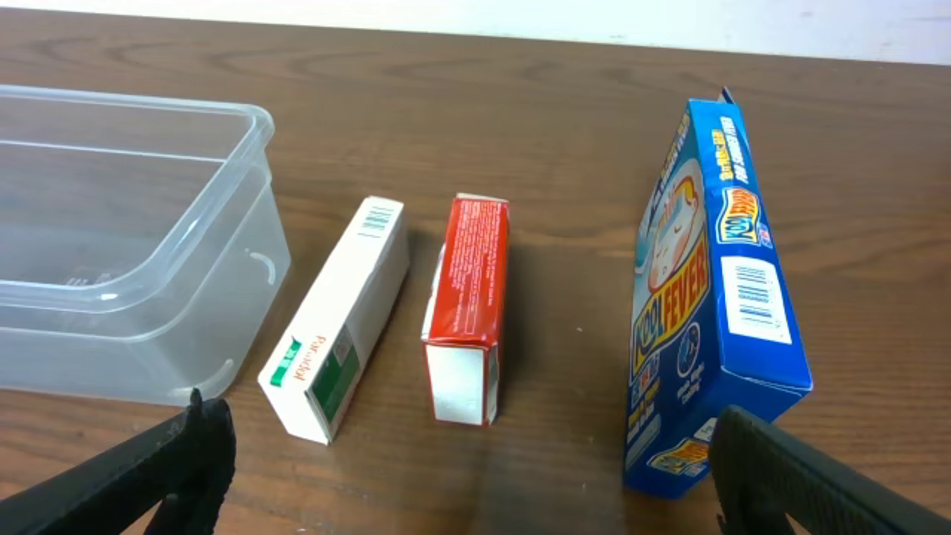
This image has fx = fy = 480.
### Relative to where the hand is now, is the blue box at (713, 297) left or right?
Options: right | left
right

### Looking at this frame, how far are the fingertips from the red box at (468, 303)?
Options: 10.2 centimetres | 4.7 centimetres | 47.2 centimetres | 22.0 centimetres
10.2 centimetres

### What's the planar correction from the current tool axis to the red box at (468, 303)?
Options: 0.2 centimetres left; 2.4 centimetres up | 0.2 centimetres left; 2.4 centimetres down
0.2 centimetres left; 2.4 centimetres down

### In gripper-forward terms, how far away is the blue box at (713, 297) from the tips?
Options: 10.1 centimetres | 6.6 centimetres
6.6 centimetres

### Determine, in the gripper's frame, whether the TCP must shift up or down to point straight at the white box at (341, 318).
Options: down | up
down

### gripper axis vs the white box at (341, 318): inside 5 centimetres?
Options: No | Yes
No

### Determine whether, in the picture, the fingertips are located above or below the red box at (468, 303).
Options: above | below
below

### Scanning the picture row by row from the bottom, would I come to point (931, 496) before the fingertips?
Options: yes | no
yes

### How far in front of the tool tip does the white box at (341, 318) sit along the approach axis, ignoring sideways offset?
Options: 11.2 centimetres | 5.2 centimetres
11.2 centimetres

